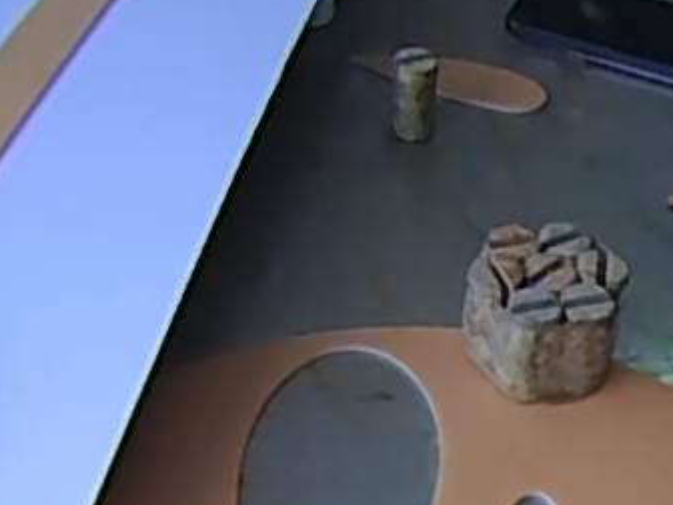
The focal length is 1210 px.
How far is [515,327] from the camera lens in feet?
1.77

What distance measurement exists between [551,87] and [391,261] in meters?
0.17

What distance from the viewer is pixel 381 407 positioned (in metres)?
0.56

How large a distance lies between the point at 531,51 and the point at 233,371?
31.5 centimetres

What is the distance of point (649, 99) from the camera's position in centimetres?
74.1

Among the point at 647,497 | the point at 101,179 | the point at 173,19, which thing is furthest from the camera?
the point at 173,19

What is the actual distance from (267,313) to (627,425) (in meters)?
0.18

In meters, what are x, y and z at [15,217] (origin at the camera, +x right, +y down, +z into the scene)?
(-0.151, -0.017, 0.587)

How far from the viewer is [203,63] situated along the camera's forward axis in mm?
729

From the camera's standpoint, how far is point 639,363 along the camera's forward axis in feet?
1.92

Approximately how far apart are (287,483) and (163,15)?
321 mm

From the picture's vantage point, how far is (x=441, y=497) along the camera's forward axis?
52.0 centimetres

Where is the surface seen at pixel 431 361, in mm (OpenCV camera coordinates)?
(46, 52, 583)

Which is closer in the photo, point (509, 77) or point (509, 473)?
point (509, 473)

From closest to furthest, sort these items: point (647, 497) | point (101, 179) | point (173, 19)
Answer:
point (647, 497)
point (101, 179)
point (173, 19)

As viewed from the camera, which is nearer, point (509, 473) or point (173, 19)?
point (509, 473)

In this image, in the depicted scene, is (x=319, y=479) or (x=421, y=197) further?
(x=421, y=197)

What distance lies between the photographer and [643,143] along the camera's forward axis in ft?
2.31

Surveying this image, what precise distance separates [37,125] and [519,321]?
265mm

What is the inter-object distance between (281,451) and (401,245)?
16.0 centimetres

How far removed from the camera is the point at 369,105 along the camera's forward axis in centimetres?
74.1

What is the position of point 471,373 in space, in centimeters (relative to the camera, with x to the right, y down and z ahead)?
(6.4, 5.8, 57.7)

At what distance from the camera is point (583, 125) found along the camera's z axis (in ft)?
2.36
